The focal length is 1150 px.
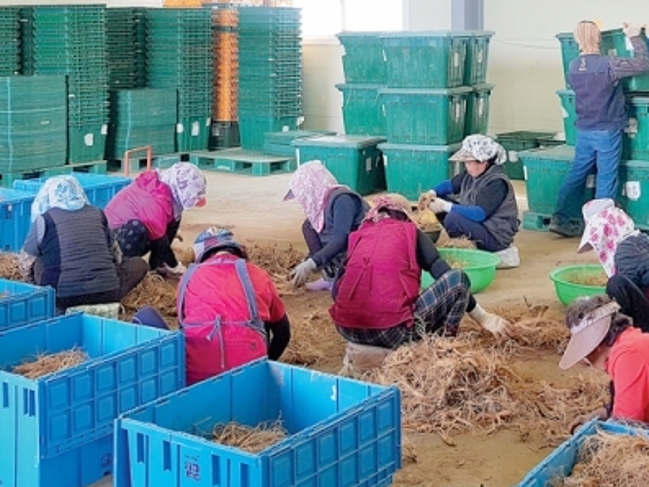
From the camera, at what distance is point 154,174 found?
295 inches

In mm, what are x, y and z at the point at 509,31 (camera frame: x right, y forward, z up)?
(2168, 13528, 2484)

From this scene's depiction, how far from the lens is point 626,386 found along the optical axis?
13.6 ft

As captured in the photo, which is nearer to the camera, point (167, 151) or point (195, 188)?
point (195, 188)

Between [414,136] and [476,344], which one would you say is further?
[414,136]

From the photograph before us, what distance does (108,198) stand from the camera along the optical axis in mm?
9319

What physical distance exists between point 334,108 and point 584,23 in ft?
21.8

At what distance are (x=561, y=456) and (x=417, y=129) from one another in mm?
7617

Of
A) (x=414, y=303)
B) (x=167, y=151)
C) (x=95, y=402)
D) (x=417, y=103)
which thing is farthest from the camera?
(x=167, y=151)

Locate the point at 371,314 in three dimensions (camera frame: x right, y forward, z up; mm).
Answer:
(234, 5685, -351)

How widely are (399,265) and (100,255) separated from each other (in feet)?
5.48

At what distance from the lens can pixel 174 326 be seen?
695 cm

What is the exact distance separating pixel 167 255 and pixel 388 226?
2.54m

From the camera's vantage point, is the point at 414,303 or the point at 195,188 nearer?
the point at 414,303

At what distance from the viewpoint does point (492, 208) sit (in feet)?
26.8

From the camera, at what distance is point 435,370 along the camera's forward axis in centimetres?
527

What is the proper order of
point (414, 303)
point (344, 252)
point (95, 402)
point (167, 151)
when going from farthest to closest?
1. point (167, 151)
2. point (344, 252)
3. point (414, 303)
4. point (95, 402)

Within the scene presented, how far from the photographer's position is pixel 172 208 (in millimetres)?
7563

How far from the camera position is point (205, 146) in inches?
583

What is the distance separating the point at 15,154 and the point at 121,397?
329 inches

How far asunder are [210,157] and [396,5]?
335cm

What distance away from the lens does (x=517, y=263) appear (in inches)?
335

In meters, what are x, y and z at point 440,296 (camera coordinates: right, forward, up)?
(0.57, 5.68, -0.26)
